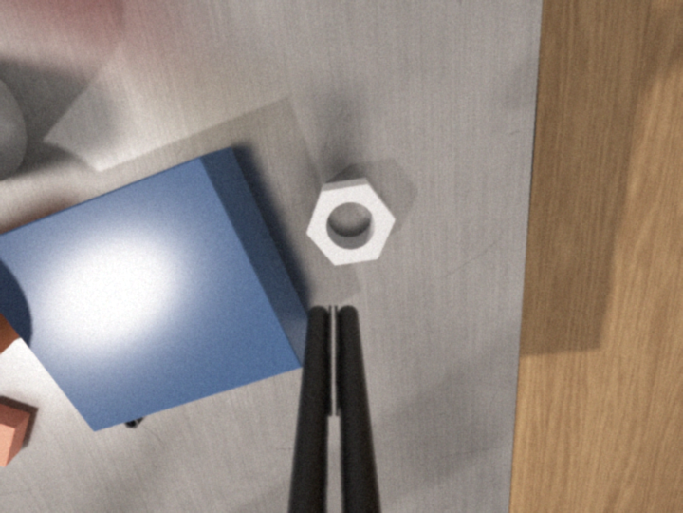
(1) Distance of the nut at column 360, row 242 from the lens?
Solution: Approx. 19.7cm
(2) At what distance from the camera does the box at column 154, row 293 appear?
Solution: Approx. 17.1cm
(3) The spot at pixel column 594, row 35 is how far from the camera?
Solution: Approx. 76.9cm
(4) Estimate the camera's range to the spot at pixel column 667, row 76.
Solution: Approx. 79.7cm
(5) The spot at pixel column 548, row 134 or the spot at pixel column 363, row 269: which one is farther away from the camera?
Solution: The spot at pixel column 548, row 134
